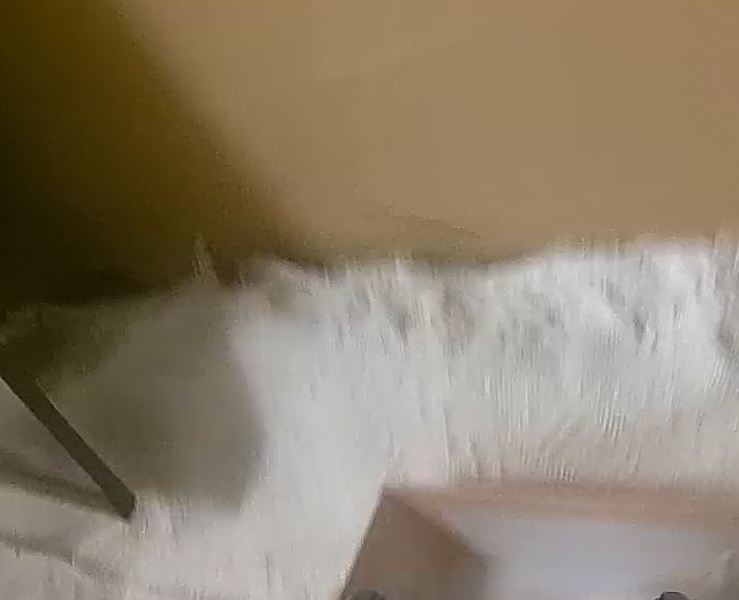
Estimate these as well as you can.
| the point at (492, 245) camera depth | 34.6 centimeters |
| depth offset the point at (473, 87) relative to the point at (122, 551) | -17.2 centimeters |
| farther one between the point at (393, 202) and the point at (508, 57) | the point at (393, 202) |
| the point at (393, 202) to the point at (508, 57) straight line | 10.5 centimeters |
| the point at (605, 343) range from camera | 30.7 centimeters |
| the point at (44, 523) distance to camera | 51.5 centimeters |
